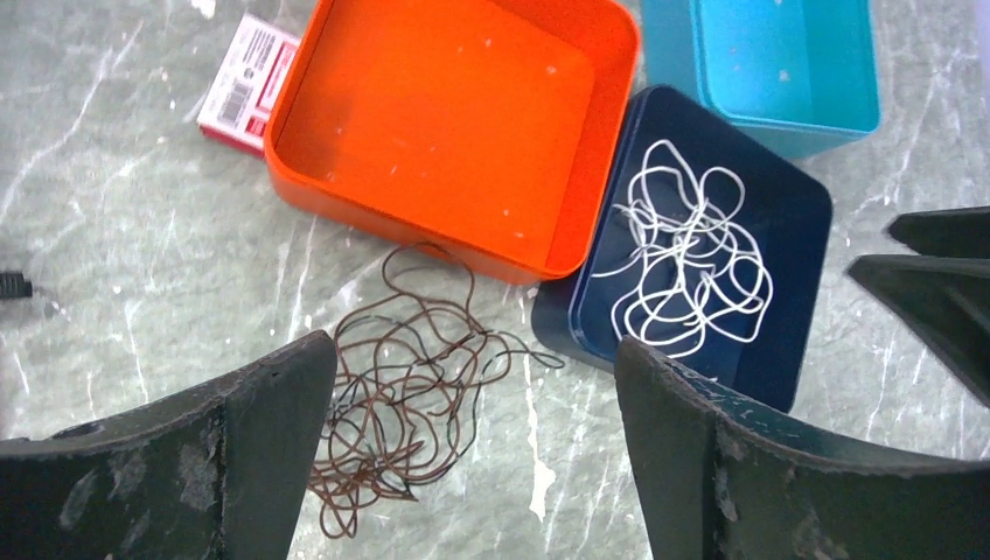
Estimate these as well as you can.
How far left/right must the TCP travel to sit in line with the small white label?
left 13.3 cm

Verify: TCP axis passes within 4 cm of the orange tray @ column 445, row 125.
no

left/right distance from the fingertips to the dark blue tray @ column 785, row 216
right 23.7 cm

Along the approach axis only, how far from the fingertips to the orange tray @ column 445, row 125?
20.7 cm

